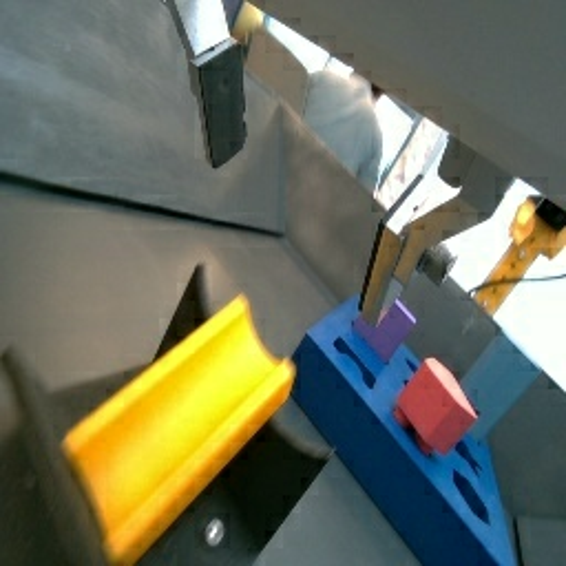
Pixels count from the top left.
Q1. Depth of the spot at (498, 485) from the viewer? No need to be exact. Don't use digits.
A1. Fifty centimetres

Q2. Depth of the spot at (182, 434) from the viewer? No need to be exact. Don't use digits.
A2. Seventeen centimetres

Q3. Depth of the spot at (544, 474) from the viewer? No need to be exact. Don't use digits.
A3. Forty-seven centimetres

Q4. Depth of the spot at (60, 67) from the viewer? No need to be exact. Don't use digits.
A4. Thirty-two centimetres

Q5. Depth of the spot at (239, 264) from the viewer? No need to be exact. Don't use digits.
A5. Forty-six centimetres

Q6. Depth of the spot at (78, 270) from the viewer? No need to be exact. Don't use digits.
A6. Twenty-seven centimetres

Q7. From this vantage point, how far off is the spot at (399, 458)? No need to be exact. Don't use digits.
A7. Thirty centimetres

